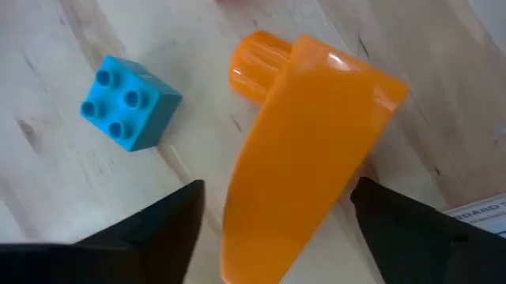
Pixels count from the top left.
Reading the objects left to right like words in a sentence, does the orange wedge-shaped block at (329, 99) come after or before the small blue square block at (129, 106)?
After
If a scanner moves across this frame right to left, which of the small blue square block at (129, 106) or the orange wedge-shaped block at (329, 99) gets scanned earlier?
The orange wedge-shaped block
